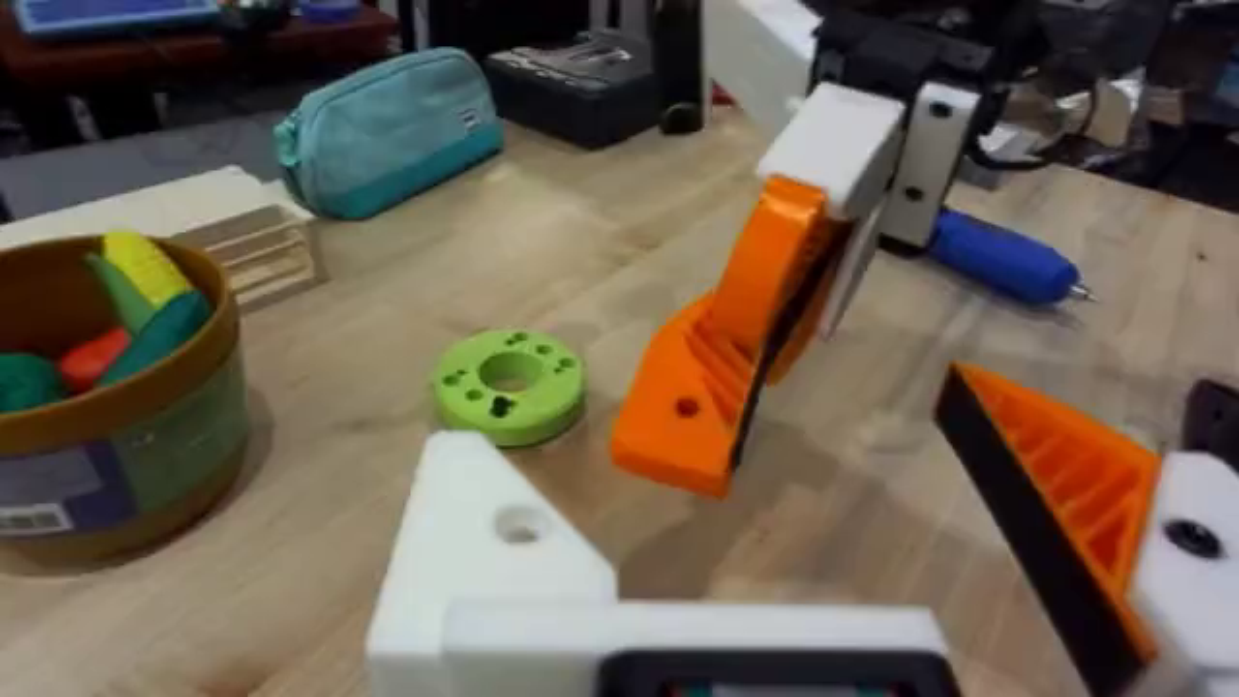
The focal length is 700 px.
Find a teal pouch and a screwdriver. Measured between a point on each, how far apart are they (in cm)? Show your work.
Teal pouch: at (397, 126), depth: about 60.3 cm
Screwdriver: at (999, 258), depth: about 55.2 cm
Gap in the image plane: about 50.2 cm
Depth gap = 60.3 - 55.2 = 5.1 cm
Total distance = sqrt(gap in the image plane^2 + depth gap^2) = sqrt(50.2^2 + 5.1^2) = 50.5 cm
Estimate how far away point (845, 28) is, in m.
0.259
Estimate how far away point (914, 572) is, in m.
0.351
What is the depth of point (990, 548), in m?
0.367
